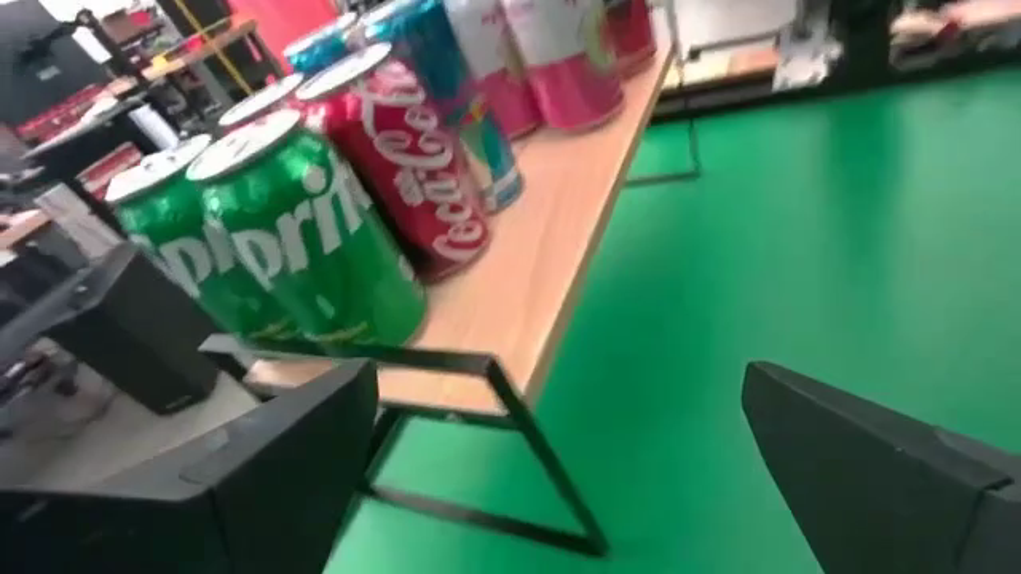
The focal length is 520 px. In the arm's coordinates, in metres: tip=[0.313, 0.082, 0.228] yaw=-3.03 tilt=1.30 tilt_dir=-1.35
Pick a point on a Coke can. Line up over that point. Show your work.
Coke can: pixel (370, 109)
Where the gripper would land: below the image
Error right in the image: about -0.073 m
Error up in the image: about 0.172 m
Image right, in the arm's axes = (cos(yaw), sin(yaw)) = (cos(-3.03), sin(-3.03)) = (-0.994, -0.111)
Image up, in the arm's axes = (-sin(yaw), cos(yaw)) = (0.111, -0.994)
Move = error right * image right + error up * image up = -0.073 * (-0.994, -0.111) + 0.172 * (0.111, -0.994) = (0.092, -0.163) m
Goal = tip + move = (0.313, 0.082) + (0.092, -0.163) = (0.405, -0.081) m
Distance to move = sqrt(0.092^2 + (-0.163)^2) = 0.187 m
Lined up already (within 0.02 m)? 0.187 >= 0.02, so no
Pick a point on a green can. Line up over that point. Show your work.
Green can: pixel (284, 198)
Where the gripper would land: below the image
Error right in the image: about -0.104 m
Error up in the image: about 0.115 m
Image right, in the arm's axes = (cos(yaw), sin(yaw)) = (cos(-3.03), sin(-3.03)) = (-0.994, -0.111)
Image up, in the arm's axes = (-sin(yaw), cos(yaw)) = (0.111, -0.994)
Move = error right * image right + error up * image up = -0.104 * (-0.994, -0.111) + 0.115 * (0.111, -0.994) = (0.116, -0.103) m
Goal = tip + move = (0.313, 0.082) + (0.116, -0.103) = (0.429, -0.021) m
Distance to move = sqrt(0.116^2 + (-0.103)^2) = 0.155 m
Lined up already (within 0.02 m)? 0.155 >= 0.02, so no
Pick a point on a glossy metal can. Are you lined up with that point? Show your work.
Glossy metal can: pixel (275, 96)
Where the gripper would land: below the image
Error right in the image: about -0.136 m
Error up in the image: about 0.216 m
Image right, in the arm's axes = (cos(yaw), sin(yaw)) = (cos(-3.03), sin(-3.03)) = (-0.994, -0.111)
Image up, in the arm's axes = (-sin(yaw), cos(yaw)) = (0.111, -0.994)
Move = error right * image right + error up * image up = -0.136 * (-0.994, -0.111) + 0.216 * (0.111, -0.994) = (0.159, -0.200) m
Goal = tip + move = (0.313, 0.082) + (0.159, -0.200) = (0.472, -0.118) m
Distance to move = sqrt(0.159^2 + (-0.200)^2) = 0.256 m
Lined up (within 0.02 m)? 0.256 >= 0.02, so no
